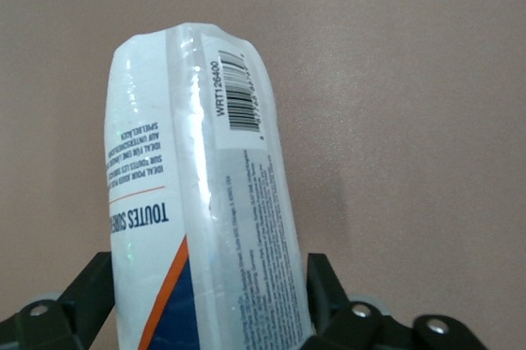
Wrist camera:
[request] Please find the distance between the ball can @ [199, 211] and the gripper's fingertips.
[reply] 7.0 cm
